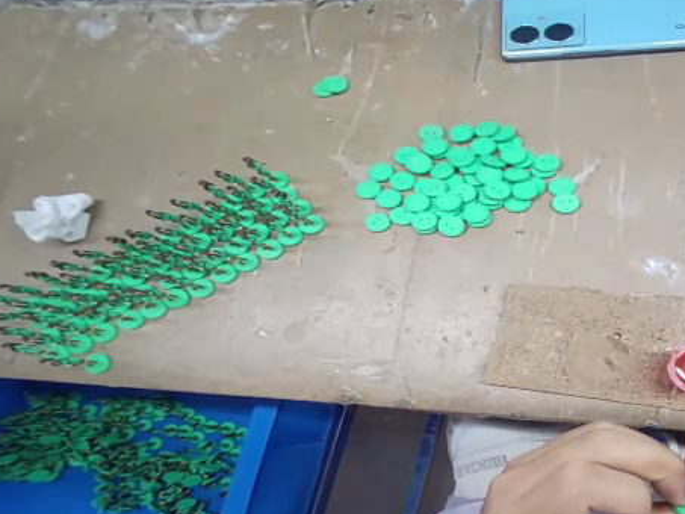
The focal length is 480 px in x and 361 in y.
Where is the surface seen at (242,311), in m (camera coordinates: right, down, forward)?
(-0.064, 0.051, 0.382)

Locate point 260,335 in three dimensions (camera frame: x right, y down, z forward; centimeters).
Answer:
(-5.2, 7.1, 36.8)

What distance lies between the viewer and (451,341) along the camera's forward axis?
0.988 ft

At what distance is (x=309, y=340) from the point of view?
1.144 ft

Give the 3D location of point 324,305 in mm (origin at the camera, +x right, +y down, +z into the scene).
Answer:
(-12, 43, 355)

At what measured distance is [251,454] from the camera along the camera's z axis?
44.9cm

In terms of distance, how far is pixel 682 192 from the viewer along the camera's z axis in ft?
0.883

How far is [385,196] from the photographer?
1.186 feet

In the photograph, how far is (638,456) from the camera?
0.133 m

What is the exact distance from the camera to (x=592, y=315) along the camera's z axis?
262 millimetres

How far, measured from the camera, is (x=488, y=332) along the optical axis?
0.958 ft

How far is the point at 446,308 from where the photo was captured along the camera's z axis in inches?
12.26
